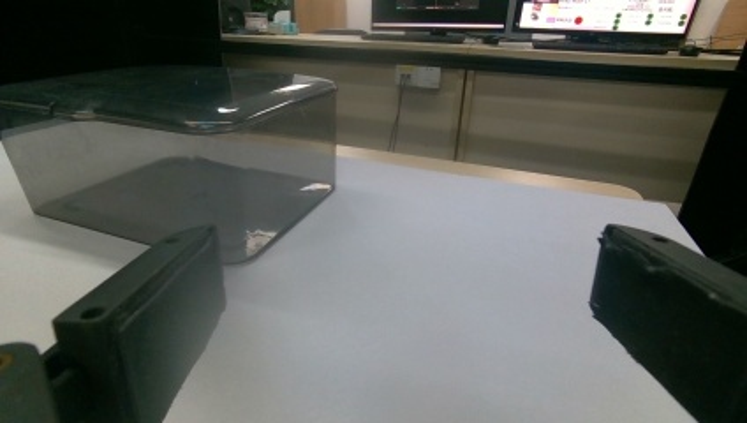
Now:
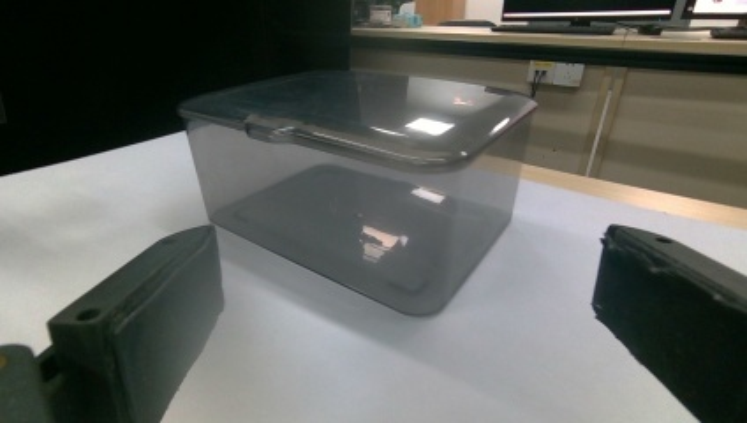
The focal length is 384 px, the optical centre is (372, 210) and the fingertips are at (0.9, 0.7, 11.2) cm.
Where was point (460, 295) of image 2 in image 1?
[275, 246]
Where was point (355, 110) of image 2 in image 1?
[164, 91]
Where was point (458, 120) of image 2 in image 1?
[251, 96]
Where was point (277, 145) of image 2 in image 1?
[84, 124]
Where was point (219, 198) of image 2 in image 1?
[45, 191]
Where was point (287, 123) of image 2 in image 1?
[89, 103]
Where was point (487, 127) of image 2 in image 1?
[276, 101]
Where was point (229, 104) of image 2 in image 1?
[37, 90]
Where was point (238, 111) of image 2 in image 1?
[44, 96]
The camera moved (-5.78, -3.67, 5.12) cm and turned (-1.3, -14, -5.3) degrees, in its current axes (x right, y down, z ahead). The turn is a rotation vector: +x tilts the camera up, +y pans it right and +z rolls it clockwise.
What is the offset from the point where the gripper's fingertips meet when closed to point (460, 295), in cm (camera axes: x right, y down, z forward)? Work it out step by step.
Match in image 1: (275, 246)
Lens distortion: small
Corrected for the turn = (275, 246) rotated by (1.3, 14, 5.3) degrees = (368, 232)
Shift in x = 368 - 460 = -92 px
Pixels from centre = 368 - 372 = -4 px
Depth = (focal length × move right - pixels from centre × move ahead) / shift = (384 × (-5.78) - (-4) × 5.12) / (-92) = (-2219.52 - (-20.48)) / (-92) = -2199.04 / (-92) = 23.9 cm
Right of the camera = (x - centre x) × depth / focal length = (460 - 372) × 23.9 / 384 = 5.5 cm
Down from the camera = (y - centre y) × depth / focal length = (295 - 210) × 23.9 / 384 = 5.3 cm
From the fingertips = (right, down, depth) - fingertips = (5.5, 5.3, 23.9) - (0.9, 0.7, 11.2) = (4.6, 4.6, 12.7) cm
Is that point where the fingertips would close? no
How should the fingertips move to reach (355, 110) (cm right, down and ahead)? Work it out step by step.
Match in image 1: (164, 91)
Lens distortion: small
Corrected for the turn = (164, 91) rotated by (1.3, 14, 5.3) degrees = (283, 79)
Shift in x = 283 - 355 = -72 px
Pixels from centre = 283 - 372 = -89 px
Depth = (focal length × move right - pixels from centre × move ahead) / shift = (384 × (-5.78) - (-89) × 5.12) / (-72) = (-2219.52 - (-455.68)) / (-72) = -1763.84 / (-72) = 24.5 cm
Right of the camera = (x - centre x) × depth / focal length = (355 - 372) × 24.5 / 384 = -1.1 cm
Down from the camera = (y - centre y) × depth / focal length = (110 - 210) × 24.5 / 384 = -6.4 cm
From the fingertips = (right, down, depth) - fingertips = (-1.1, -6.4, 24.5) - (0.9, 0.7, 11.2) = (-2.0, -7.1, 13.3) cm
Is that point where the fingertips would close? no
